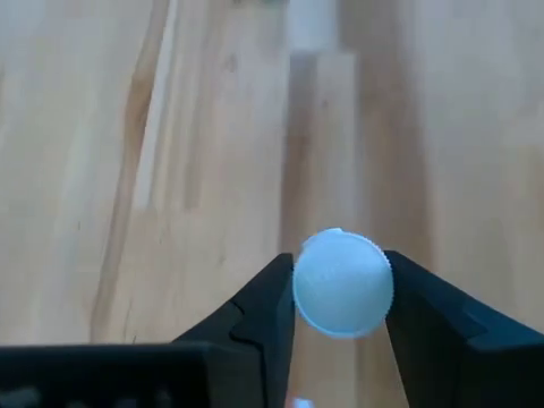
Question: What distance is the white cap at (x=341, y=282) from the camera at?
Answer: 9.0 cm

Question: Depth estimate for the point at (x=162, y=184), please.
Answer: 22.7 cm

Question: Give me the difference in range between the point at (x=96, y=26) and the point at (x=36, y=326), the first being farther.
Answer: 5.9 cm

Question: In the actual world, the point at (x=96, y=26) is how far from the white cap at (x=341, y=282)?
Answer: 26.7 cm

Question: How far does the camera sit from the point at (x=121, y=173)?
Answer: 23.1 cm

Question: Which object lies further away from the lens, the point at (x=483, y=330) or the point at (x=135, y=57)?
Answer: The point at (x=135, y=57)

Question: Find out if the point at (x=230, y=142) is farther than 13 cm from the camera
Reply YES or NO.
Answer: YES

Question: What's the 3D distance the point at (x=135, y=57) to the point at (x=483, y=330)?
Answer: 26.4 cm

